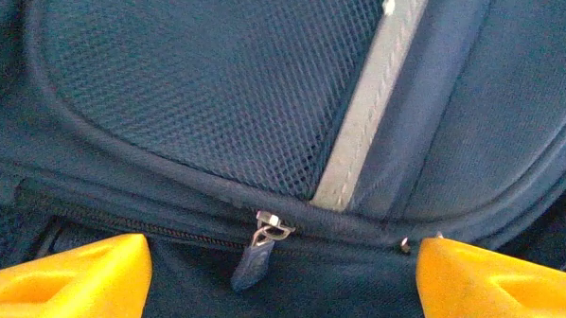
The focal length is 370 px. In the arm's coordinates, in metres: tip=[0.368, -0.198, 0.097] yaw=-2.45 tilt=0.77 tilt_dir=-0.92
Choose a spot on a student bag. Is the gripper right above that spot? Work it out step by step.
Student bag: pixel (514, 79)
Spot straight below the gripper: (280, 253)
Offset right in the picture ≈ 0.071 m
Offset up in the picture ≈ 0.051 m
Picture right, in the arm's axes = (cos(yaw), sin(yaw)) = (cos(-2.45), sin(-2.45)) = (-0.770, -0.638)
Picture up, in the arm's axes = (-sin(yaw), cos(yaw)) = (0.638, -0.770)
Move = offset right × picture right + offset up × picture up = 0.071 × (-0.770, -0.638) + 0.051 × (0.638, -0.770) = (-0.022, -0.085) m
Goal = tip + move = (0.368, -0.198) + (-0.022, -0.085) = (0.346, -0.283) m
Distance to move = √((-0.022)² + (-0.085)²) = 0.088 m
Lined up (within 0.02 m)? 0.088 ≥ 0.02, so no
